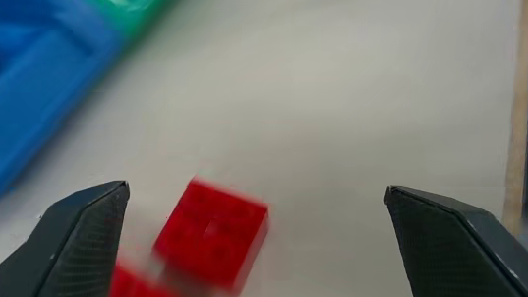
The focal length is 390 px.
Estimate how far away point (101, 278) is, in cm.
8.0
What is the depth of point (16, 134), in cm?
18.1
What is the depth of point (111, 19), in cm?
20.6
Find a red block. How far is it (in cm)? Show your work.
Pixel: (211, 237)
Endpoints: (170, 215), (257, 253)
Apparent size = sqrt((257 - 170)^2 + (253 - 215)^2) = 95 px
Real size: about 3.7 cm
Depth = focal length * real size / apparent size = 390 * 3.7 / 95 = 15.2 cm
